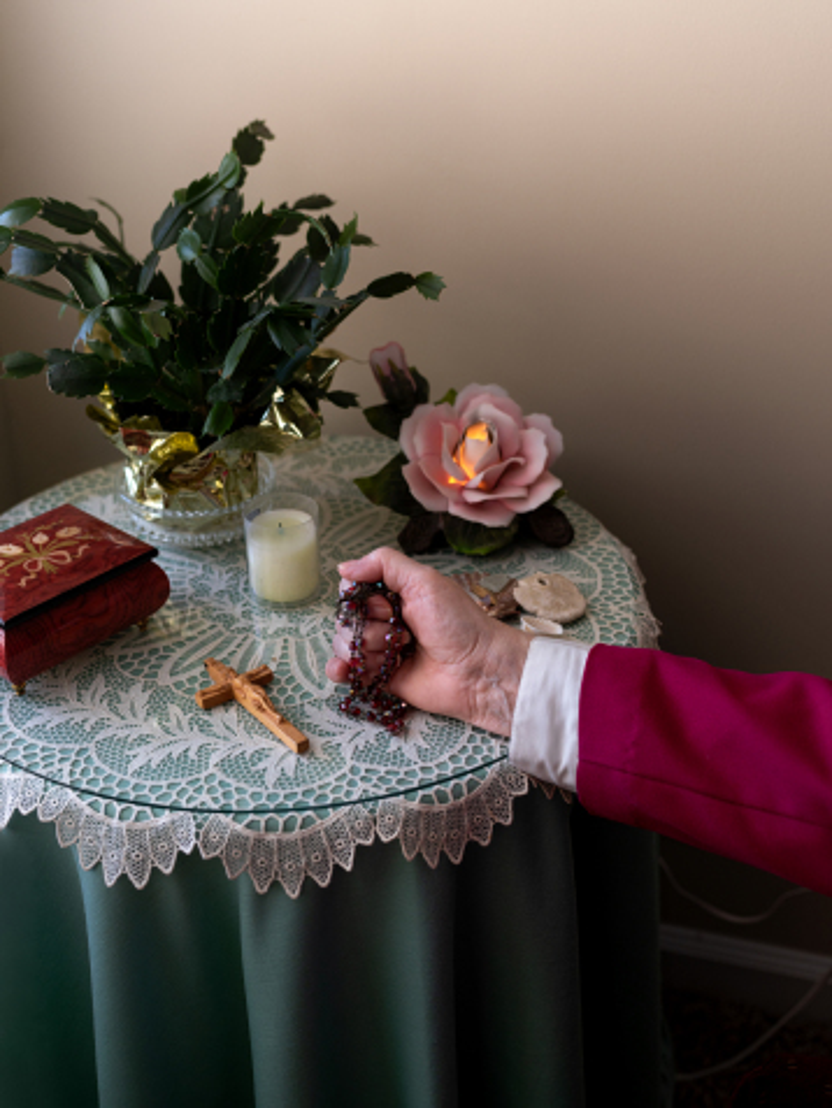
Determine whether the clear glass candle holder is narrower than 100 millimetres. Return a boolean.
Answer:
True
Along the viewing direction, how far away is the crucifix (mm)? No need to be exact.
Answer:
Roughly 763 millimetres.
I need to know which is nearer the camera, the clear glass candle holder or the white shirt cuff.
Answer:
The white shirt cuff.
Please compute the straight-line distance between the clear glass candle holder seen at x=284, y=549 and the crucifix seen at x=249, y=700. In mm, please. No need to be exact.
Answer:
Roughly 131 millimetres.
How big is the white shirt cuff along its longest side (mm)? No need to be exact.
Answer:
Roughly 84 millimetres.
